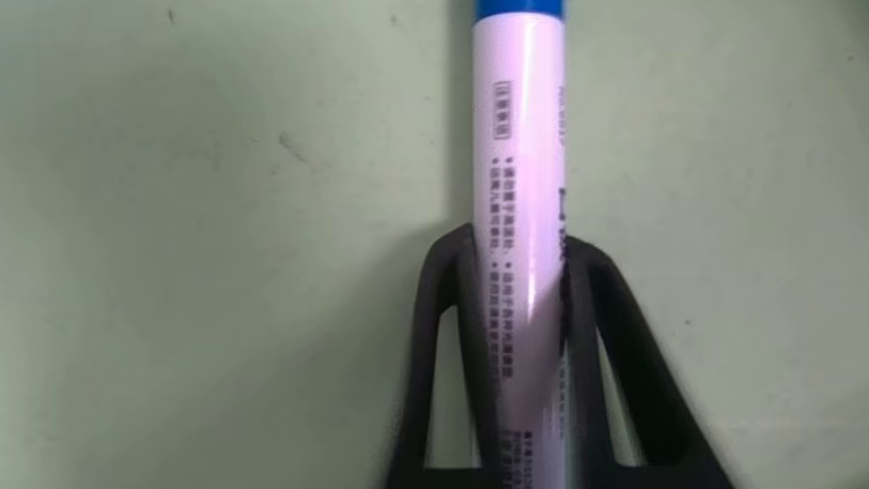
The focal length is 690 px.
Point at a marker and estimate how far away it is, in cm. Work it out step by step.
Pixel: (517, 28)
Endpoints: (476, 239), (563, 238)
Size in pixels = √((563 − 476)² + (239 − 238)²) = 87 px
Physical size ≈ 1.8 cm
Depth = focal length × physical size ÷ size in pixels = 690 × 1.8 ÷ 87 = 14.3 cm
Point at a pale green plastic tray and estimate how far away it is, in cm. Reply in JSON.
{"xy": [128, 85], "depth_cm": 12.6}
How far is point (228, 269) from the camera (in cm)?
12.7
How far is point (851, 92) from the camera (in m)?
0.125
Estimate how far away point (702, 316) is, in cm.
12.6
